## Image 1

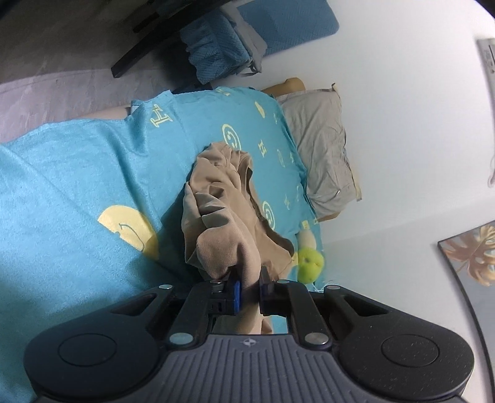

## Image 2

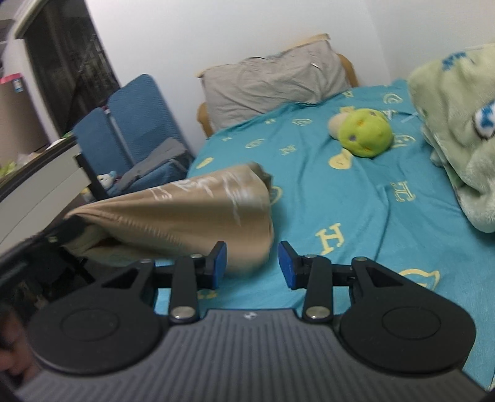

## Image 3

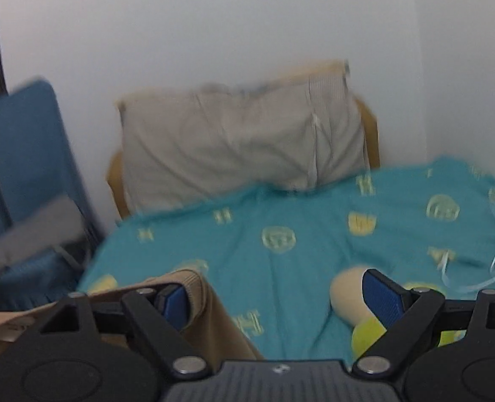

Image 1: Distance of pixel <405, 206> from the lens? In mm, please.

It's 1308 mm away.

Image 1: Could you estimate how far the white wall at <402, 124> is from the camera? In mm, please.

Around 1064 mm.

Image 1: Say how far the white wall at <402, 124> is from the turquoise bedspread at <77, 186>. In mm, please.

Roughly 1470 mm.

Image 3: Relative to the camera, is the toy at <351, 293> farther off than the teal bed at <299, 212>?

no

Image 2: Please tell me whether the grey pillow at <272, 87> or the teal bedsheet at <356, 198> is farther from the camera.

The grey pillow lies farther out.

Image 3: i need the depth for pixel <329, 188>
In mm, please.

The depth is 782 mm.

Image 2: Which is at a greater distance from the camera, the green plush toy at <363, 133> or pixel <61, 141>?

It's pixel <61, 141>.

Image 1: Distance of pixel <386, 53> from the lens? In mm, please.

I'd estimate 879 mm.

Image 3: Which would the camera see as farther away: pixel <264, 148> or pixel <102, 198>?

The more distant is pixel <102, 198>.

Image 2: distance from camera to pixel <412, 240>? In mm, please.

Depth: 251 mm.

